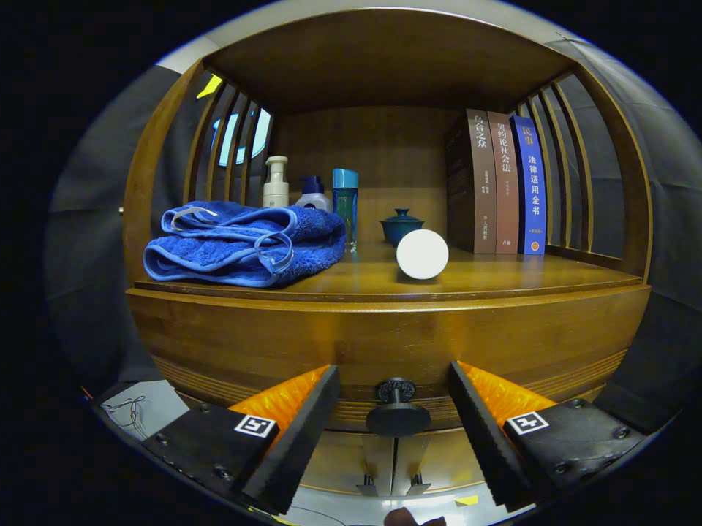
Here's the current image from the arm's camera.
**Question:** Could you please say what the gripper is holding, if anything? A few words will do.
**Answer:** Nothing, it is empty

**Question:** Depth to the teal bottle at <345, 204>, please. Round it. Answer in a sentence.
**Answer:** The distance from the camera to the teal bottle at <345, 204> is 35 centimeters.

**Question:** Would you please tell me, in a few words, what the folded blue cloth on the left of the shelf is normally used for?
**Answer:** Drying or wiping things

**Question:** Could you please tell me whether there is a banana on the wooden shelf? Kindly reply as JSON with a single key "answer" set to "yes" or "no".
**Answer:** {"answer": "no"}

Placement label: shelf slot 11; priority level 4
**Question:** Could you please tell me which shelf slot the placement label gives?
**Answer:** The placement label gives shelf slot 11.

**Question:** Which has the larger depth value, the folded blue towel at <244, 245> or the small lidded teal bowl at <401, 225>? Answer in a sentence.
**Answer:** Of the pair the folded blue towel at <244, 245> and the small lidded teal bowl at <401, 225>, the one farther out is the small lidded teal bowl.

